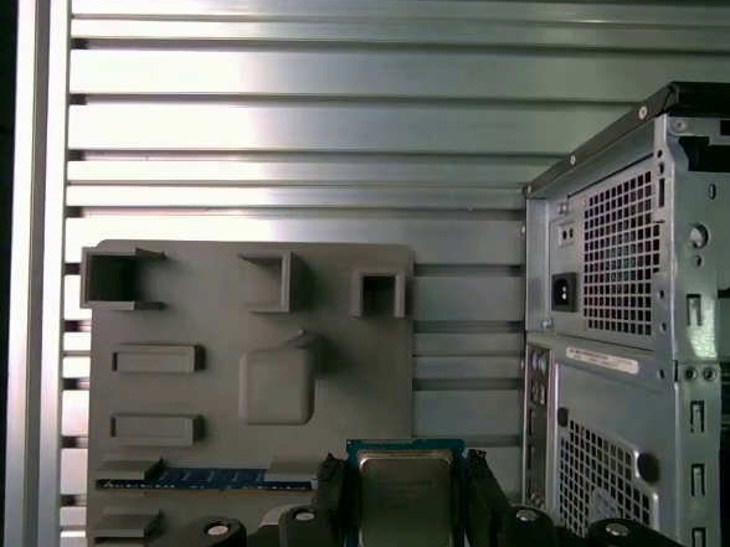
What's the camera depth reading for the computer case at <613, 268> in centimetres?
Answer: 24.4
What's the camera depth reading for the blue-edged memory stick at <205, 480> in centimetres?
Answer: 31.3
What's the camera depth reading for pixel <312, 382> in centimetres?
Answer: 19.9
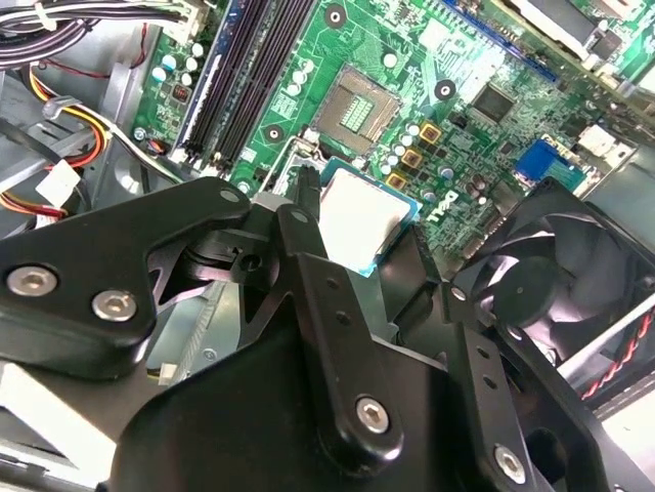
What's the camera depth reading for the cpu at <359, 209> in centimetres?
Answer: 14.7
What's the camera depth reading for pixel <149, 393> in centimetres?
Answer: 6.5
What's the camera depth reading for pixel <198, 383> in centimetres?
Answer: 6.2
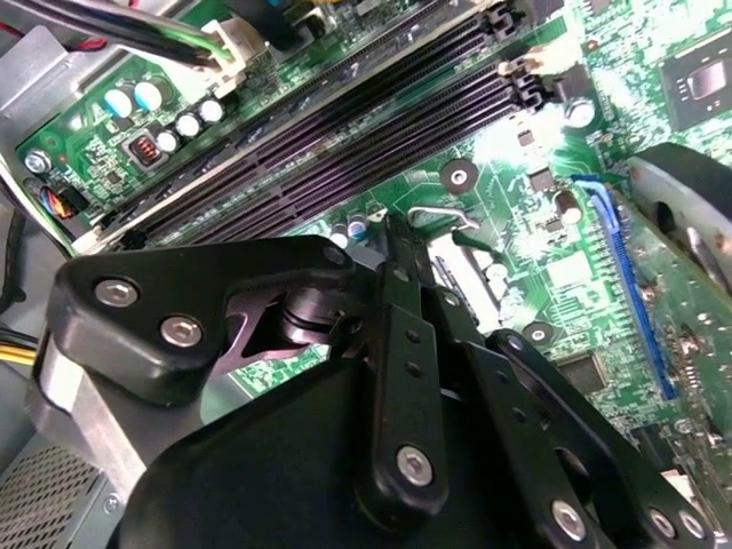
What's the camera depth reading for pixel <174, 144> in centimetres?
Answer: 13.3
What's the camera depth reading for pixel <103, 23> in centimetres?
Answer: 8.5
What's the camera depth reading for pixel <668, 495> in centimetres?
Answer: 8.5
